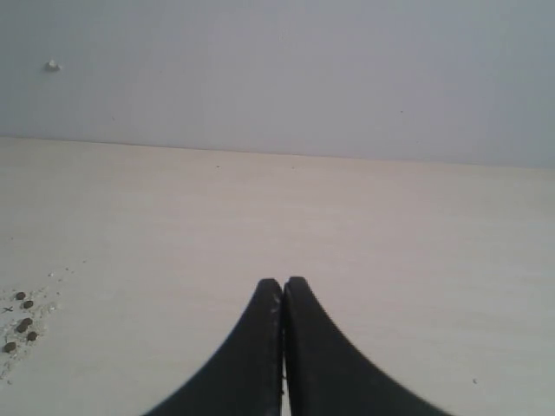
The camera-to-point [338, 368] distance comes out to 7.4 centimetres.
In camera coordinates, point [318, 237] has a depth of 49.5 centimetres.
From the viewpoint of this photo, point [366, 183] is 61.3 centimetres away.
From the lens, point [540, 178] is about 63.8 centimetres away.
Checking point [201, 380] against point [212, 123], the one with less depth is point [201, 380].
